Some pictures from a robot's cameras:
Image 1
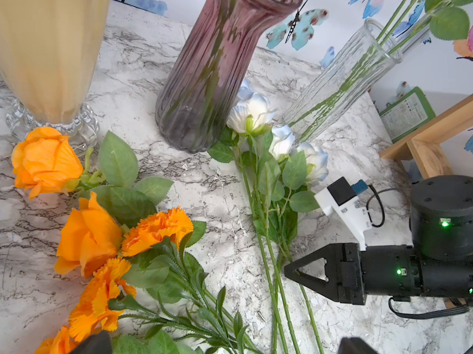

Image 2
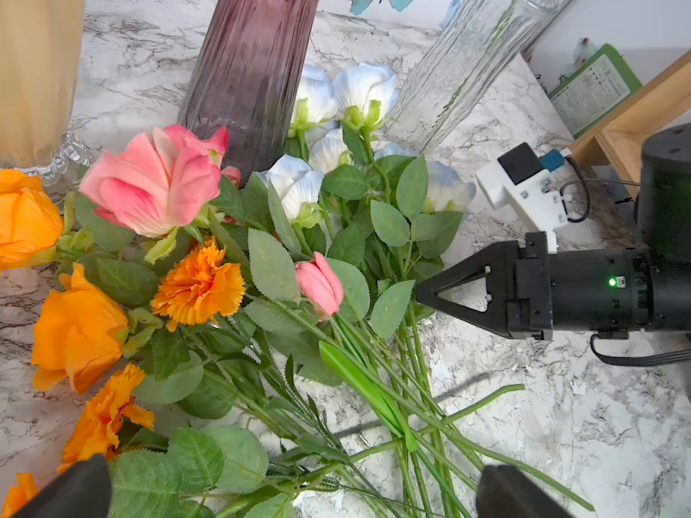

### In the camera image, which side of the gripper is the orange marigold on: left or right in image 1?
left

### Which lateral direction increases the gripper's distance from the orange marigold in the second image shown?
right

